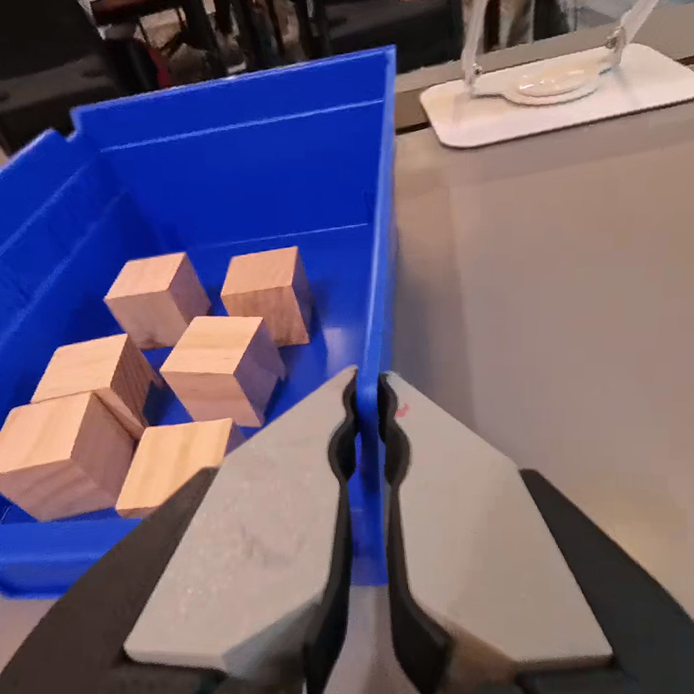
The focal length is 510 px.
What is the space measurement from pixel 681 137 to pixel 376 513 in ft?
1.32

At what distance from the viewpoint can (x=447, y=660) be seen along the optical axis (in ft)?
0.21

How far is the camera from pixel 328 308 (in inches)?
11.90

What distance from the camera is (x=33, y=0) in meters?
1.72

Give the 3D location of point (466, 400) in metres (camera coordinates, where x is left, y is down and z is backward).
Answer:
(-0.059, 0.028, -0.240)

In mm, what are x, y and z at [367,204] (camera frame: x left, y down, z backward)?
(-16, -91, -359)

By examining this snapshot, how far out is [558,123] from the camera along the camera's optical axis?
0.44 m

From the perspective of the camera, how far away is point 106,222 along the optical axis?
0.34 m

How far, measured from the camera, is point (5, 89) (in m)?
1.88

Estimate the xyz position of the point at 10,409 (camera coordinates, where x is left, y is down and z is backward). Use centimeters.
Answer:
(15.6, 3.2, -24.3)

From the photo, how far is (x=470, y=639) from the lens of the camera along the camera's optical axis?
2.37 inches

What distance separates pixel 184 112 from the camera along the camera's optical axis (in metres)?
0.34

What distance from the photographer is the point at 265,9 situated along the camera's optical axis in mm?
3906
